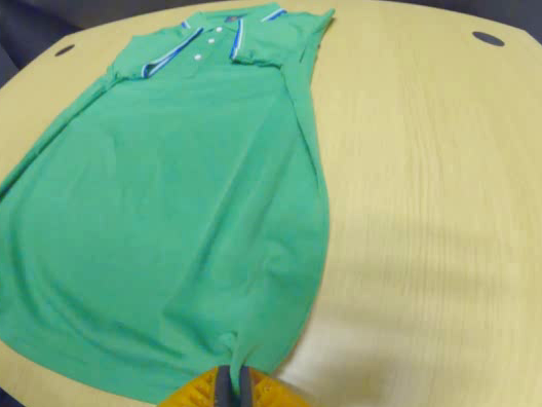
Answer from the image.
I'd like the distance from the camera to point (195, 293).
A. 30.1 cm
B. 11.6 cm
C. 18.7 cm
C
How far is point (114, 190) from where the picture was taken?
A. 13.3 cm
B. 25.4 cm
B
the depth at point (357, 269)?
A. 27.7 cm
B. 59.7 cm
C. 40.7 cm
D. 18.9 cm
D
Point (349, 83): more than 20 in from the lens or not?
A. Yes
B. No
B
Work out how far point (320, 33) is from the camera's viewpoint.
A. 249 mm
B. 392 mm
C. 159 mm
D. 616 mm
B
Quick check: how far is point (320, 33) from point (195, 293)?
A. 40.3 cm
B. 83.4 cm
A
